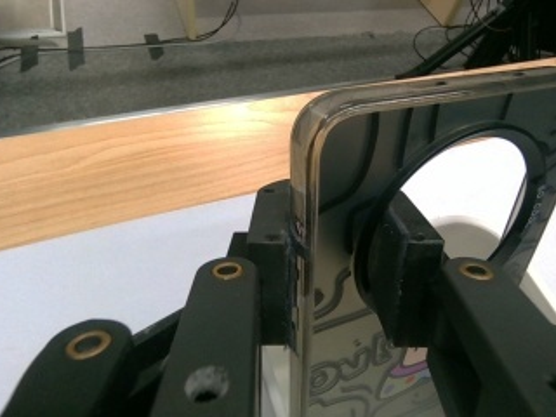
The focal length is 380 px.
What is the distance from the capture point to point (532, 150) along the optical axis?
0.306 ft

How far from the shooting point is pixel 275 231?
0.086m

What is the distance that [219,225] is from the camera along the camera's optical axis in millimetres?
229

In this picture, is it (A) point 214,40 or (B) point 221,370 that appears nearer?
(B) point 221,370

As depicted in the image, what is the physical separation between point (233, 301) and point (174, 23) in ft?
5.416

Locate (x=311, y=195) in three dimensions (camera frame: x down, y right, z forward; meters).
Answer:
(-0.003, 0.007, 0.081)

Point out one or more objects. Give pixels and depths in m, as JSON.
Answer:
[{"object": "phone case", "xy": [443, 198], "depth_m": 0.263}]

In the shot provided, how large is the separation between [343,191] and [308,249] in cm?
1.6

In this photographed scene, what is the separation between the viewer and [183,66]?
53.15 inches

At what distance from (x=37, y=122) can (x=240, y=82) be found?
647mm

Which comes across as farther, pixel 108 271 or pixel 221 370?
pixel 108 271

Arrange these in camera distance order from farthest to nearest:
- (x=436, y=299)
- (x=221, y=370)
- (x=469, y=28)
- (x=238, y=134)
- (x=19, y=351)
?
1. (x=469, y=28)
2. (x=238, y=134)
3. (x=19, y=351)
4. (x=436, y=299)
5. (x=221, y=370)

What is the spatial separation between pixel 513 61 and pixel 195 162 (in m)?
1.555

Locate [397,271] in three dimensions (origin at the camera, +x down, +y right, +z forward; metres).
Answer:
(0.014, 0.025, 0.080)

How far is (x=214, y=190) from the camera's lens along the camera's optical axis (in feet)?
0.873

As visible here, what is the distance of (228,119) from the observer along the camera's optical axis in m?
0.305

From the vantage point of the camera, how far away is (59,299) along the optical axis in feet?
0.641

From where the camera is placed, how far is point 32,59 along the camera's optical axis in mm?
1273
